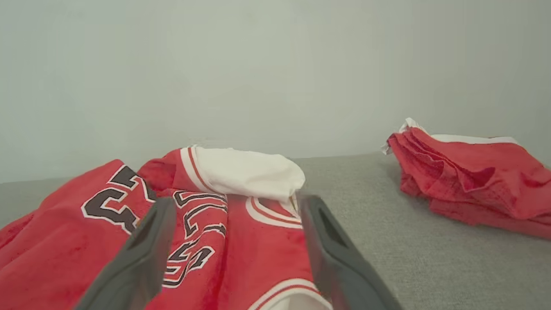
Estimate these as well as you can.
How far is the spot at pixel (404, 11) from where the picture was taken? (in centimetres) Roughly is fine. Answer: approximately 56 cm
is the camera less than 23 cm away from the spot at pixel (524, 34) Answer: no
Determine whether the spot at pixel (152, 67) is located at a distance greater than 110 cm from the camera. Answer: no
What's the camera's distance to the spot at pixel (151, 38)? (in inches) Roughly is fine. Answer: approximately 23 in
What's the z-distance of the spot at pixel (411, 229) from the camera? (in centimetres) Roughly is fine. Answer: approximately 29 cm
